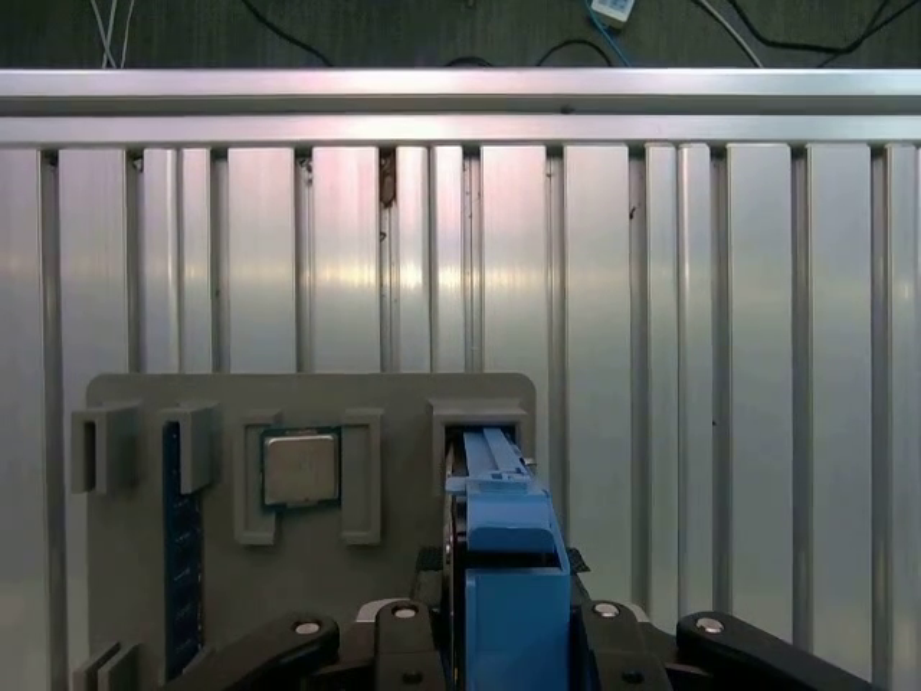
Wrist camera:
Operator: Quick check: the square metal-lidded chip wider than 1.7 cm? Reply YES or NO.
Robot: YES.
Operator: For this image, determine the depth of the square metal-lidded chip. (Unit: centimeters) Reply in plain English.
Robot: From the viewpoint of this photo, the square metal-lidded chip is 25.4 cm away.
